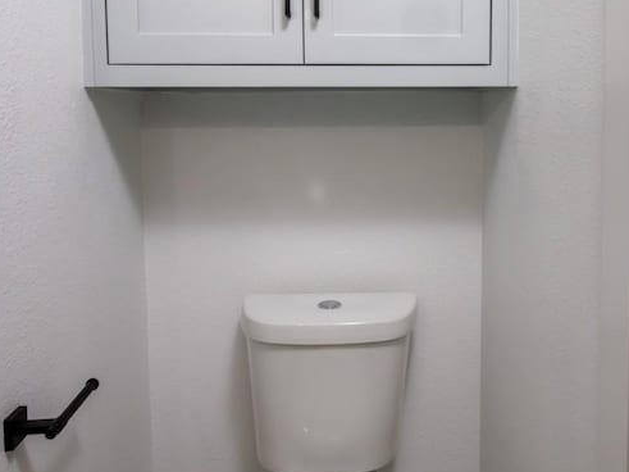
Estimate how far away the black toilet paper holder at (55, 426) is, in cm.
93.1
